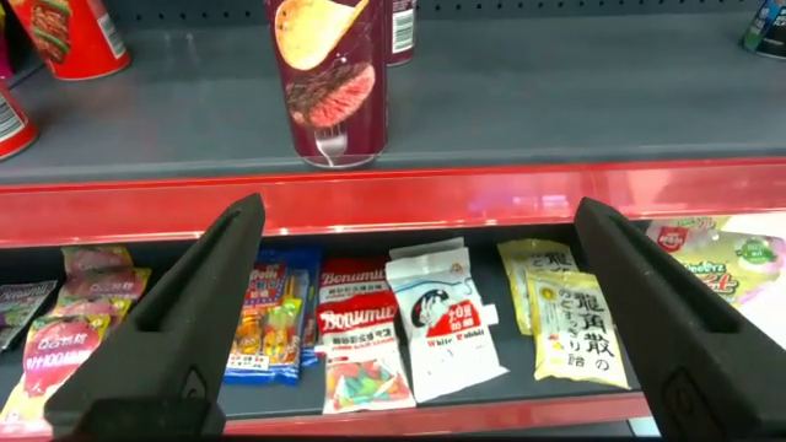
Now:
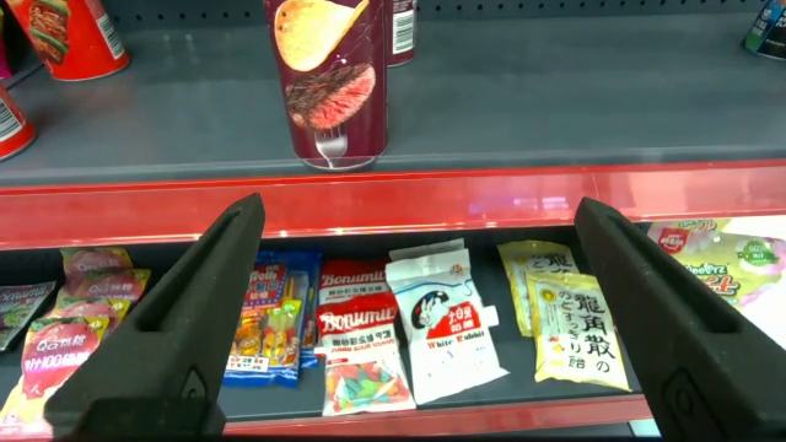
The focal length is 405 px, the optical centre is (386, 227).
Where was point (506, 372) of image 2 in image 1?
[506, 370]
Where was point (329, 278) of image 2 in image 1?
[329, 276]
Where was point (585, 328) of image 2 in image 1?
[584, 326]
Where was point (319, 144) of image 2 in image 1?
[320, 142]
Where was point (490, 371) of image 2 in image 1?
[490, 369]
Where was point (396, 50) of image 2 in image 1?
[395, 49]
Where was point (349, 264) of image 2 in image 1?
[349, 263]
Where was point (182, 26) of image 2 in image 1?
[182, 25]
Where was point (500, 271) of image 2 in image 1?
[500, 270]
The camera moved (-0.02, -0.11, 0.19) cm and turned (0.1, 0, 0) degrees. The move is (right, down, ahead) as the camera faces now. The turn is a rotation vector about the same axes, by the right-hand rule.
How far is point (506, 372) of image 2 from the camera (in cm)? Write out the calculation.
Same point in image 1: (506, 370)
Lens distortion: small
With the camera's turn undone = (506, 370) rotated by (-0.1, 0, 0) degrees = (506, 371)
Parallax in y = 371 - 372 = -1 px, too small to triangulate
Estimated depth ~ 59.1 cm
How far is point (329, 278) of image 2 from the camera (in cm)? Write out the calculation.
Same point in image 1: (329, 276)
Lens distortion: small
With the camera's turn undone = (329, 276) rotated by (-0.1, 0, 0) degrees = (329, 277)
Parallax in y = 277 - 278 = -1 px, too small to triangulate
Estimated depth ~ 70.6 cm
